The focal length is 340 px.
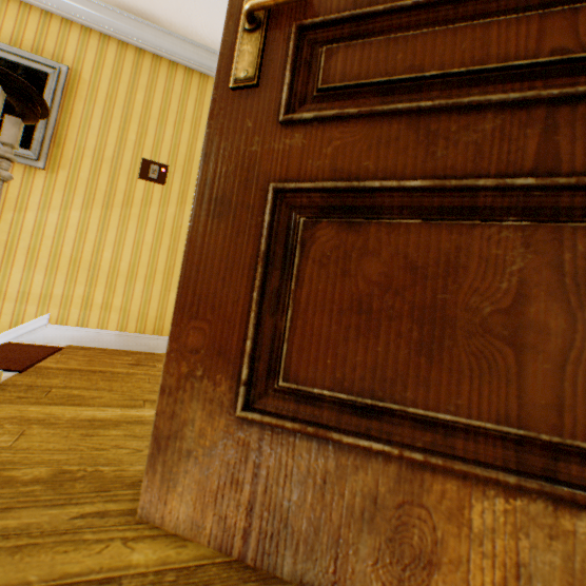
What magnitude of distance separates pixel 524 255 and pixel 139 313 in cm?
322

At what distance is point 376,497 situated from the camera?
58 cm

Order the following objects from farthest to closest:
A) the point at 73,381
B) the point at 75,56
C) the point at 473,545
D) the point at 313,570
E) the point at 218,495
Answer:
1. the point at 75,56
2. the point at 73,381
3. the point at 218,495
4. the point at 313,570
5. the point at 473,545

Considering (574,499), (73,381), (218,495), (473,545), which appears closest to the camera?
(574,499)

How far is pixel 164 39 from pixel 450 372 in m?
4.13

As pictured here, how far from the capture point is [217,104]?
79cm

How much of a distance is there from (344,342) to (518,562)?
1.28 feet

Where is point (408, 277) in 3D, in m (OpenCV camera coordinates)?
(0.20, -0.03, 0.60)

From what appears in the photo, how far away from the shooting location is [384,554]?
1.85 ft

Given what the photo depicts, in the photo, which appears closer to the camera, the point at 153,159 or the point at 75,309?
the point at 75,309

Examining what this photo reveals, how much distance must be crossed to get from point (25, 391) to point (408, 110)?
1.76m

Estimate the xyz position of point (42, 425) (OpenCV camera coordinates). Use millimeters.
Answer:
(-823, 433, 1098)

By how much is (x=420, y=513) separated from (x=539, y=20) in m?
0.86

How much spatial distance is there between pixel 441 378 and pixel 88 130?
368 cm

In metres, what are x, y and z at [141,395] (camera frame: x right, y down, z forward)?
(-0.74, 0.50, 1.63)

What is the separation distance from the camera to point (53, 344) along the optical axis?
9.35ft

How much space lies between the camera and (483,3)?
629 mm

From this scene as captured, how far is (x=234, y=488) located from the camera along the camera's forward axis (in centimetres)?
65

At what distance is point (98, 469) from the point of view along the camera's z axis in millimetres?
872

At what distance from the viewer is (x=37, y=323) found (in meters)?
2.83

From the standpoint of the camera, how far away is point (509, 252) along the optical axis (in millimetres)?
555

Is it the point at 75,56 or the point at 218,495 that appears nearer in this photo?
the point at 218,495
